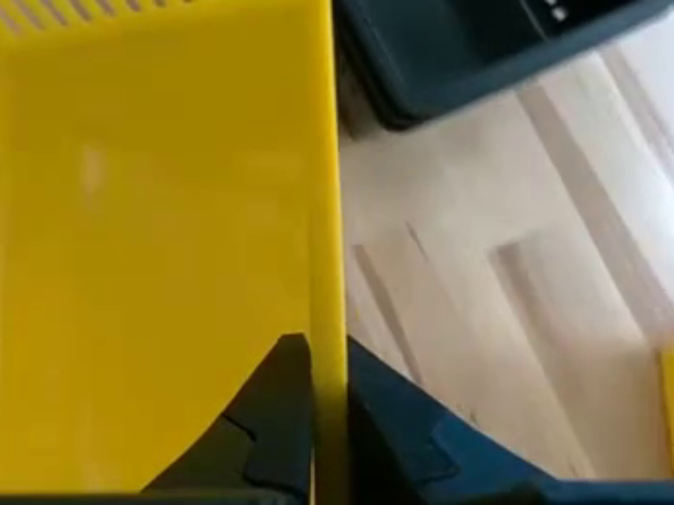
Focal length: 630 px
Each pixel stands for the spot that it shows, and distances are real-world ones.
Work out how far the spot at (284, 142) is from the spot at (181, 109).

Straight line: 3.2 centimetres.

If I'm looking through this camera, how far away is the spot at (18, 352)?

The camera is 16.5 centimetres from the spot at (18, 352).

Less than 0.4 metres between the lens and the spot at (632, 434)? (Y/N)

Y

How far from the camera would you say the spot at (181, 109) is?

Roughly 17.5 centimetres.

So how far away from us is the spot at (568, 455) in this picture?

About 23.9 centimetres.

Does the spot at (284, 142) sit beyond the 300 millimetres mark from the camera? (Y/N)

N

